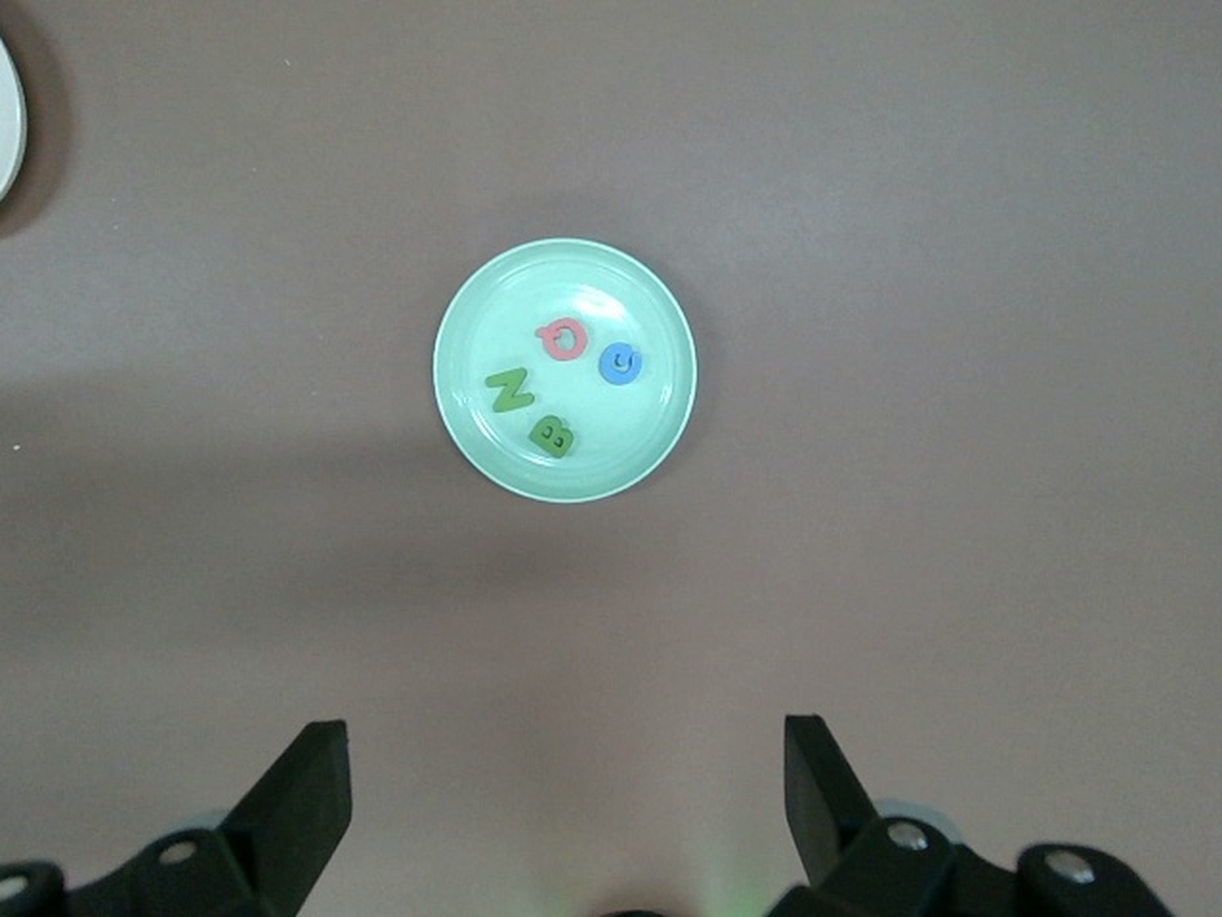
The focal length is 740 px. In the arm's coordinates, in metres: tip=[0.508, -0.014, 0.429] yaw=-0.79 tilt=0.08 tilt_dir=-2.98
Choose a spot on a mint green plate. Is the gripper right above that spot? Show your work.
Mint green plate: at (497, 316)
Spot straight below the gripper: (619, 441)
Gap right in the image ≈ -0.093 m
Gap up in the image ≈ 0.099 m
Image right, in the arm's axes = (cos(yaw), sin(yaw)) = (cos(-0.79), sin(-0.79)) = (0.704, -0.710)
Image up, in the arm's axes = (-sin(yaw), cos(yaw)) = (0.710, 0.704)
Move = gap right · image right + gap up · image up = -0.093 · (0.704, -0.710) + 0.099 · (0.710, 0.704) = (0.005, 0.136) m
New position = tip + move = (0.508, -0.014) + (0.005, 0.136) = (0.513, 0.122) m
Distance to move = √(0.005² + 0.136²) = 0.136 m
Lined up (within 0.02 m)? 0.136 ≥ 0.02, so no
